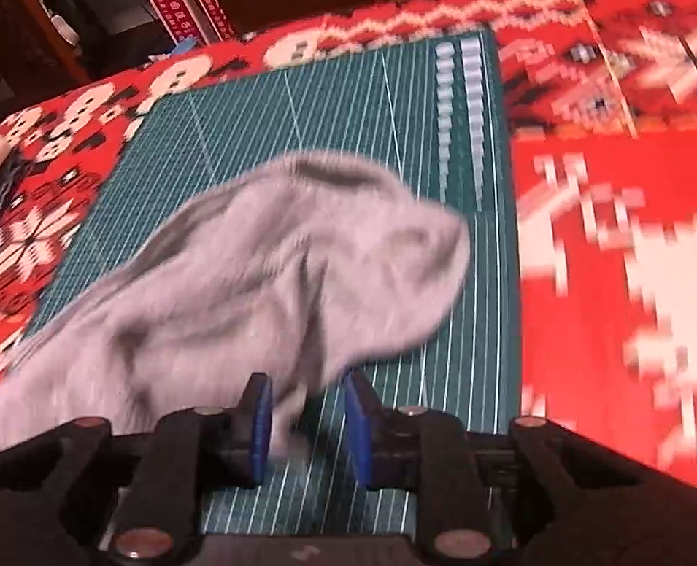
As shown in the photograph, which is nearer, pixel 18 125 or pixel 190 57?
pixel 190 57

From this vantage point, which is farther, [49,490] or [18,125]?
[18,125]

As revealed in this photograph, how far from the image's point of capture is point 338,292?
0.235 m

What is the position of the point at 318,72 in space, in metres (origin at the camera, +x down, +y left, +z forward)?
(-0.162, 0.021, 0.396)

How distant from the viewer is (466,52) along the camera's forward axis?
351 millimetres

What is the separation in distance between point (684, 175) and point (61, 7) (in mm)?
1866

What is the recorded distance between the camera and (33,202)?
0.433 metres

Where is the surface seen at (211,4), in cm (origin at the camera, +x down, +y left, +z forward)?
(-90.3, 43.3, 155.1)

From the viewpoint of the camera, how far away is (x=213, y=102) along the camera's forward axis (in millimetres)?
421

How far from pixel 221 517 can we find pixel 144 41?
2.104m

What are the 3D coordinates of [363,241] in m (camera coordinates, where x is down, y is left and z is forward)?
(-0.019, -0.007, 0.246)

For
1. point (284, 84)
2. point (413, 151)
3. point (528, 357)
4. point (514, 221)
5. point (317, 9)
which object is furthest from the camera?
point (317, 9)

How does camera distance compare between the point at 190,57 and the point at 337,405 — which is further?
the point at 190,57

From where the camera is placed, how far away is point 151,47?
1824mm

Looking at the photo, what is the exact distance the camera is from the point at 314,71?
15.69 inches

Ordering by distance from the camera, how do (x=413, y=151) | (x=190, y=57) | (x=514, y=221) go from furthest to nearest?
(x=190, y=57), (x=413, y=151), (x=514, y=221)

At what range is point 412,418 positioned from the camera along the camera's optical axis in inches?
3.81

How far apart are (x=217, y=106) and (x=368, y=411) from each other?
1.209 feet

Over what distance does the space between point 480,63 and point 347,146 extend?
0.364 feet

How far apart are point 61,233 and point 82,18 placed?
162.7 cm

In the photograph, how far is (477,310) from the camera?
229mm

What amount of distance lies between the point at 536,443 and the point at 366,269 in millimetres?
162

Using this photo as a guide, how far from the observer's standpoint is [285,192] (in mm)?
259
